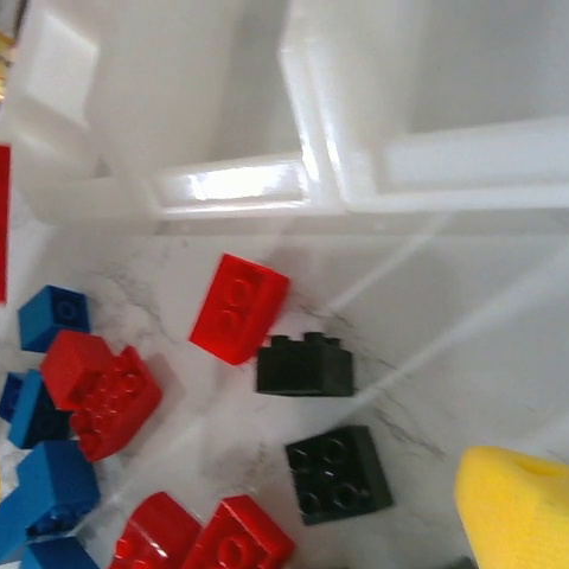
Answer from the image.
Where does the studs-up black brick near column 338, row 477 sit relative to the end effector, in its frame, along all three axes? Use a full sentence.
Measured from the fingertips in the gripper frame, the studs-up black brick near column 338, row 477 lies 0.04 m right, 0.07 m down and 0.06 m forward.
